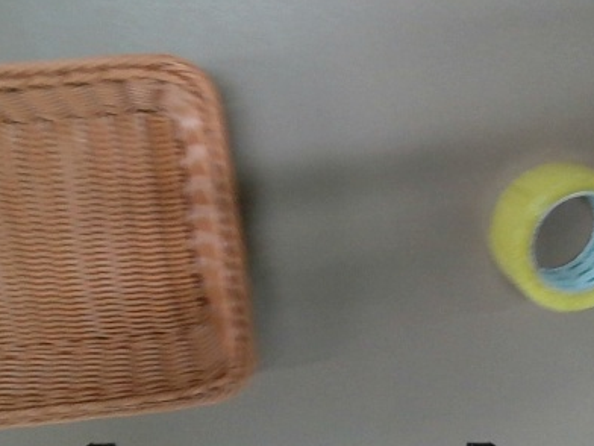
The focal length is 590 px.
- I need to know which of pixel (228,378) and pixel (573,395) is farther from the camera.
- Pixel (573,395).
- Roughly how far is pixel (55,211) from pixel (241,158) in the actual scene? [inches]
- 5.6 inches.
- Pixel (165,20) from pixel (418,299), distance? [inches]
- 11.4 inches.
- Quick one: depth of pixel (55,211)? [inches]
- 17.4 inches.
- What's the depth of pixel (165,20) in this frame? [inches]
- 16.3 inches.
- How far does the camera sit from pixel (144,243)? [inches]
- 17.8 inches.
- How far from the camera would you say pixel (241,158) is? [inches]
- 17.4 inches.
